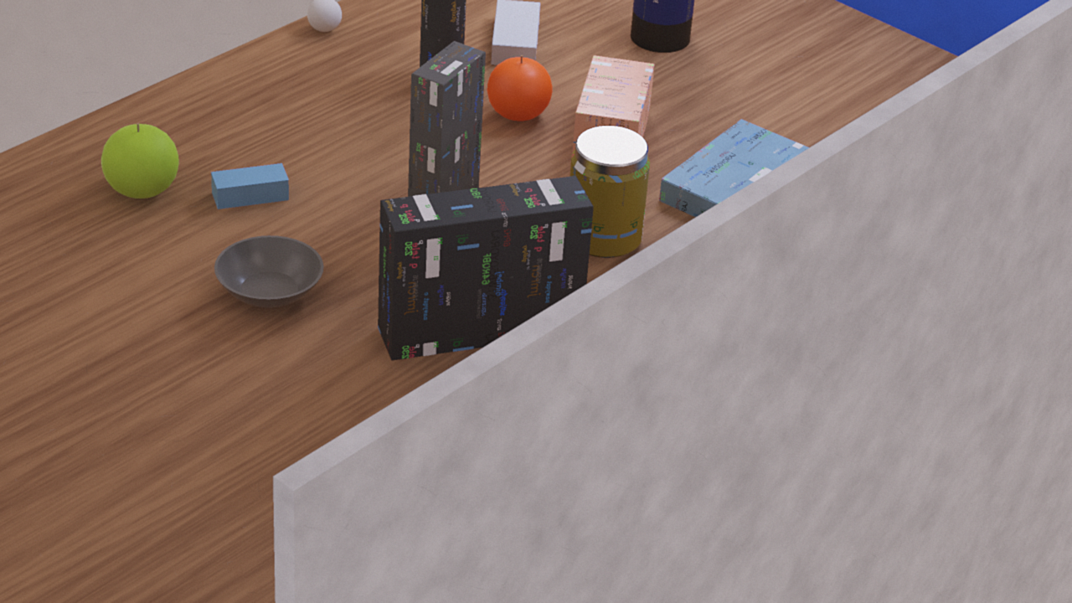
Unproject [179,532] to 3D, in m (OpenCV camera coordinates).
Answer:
(-0.326, 0.211, 2.042)

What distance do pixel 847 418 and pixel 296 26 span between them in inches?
39.85

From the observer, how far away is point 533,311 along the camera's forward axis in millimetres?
2280

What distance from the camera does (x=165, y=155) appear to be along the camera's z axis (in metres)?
2.432

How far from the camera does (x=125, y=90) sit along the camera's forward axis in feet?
14.152

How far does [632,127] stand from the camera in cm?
253.4

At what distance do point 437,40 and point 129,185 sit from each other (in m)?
0.432

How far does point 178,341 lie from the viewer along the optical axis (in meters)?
2.268

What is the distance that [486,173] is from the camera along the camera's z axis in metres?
2.548

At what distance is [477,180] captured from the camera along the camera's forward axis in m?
2.488

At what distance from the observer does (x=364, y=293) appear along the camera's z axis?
235.1 centimetres

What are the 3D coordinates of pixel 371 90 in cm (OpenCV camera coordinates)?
(-19.8, -25.4, 267.9)

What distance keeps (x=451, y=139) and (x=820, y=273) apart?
1.958ft

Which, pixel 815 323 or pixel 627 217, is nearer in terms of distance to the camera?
pixel 815 323

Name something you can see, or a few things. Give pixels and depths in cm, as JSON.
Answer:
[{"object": "ball", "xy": [324, 15], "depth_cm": 275.4}, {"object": "box", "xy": [477, 262], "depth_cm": 222.0}]

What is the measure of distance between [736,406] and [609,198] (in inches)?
19.98

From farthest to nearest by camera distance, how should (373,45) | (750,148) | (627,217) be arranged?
(373,45) > (750,148) > (627,217)

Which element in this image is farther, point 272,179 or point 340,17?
point 340,17
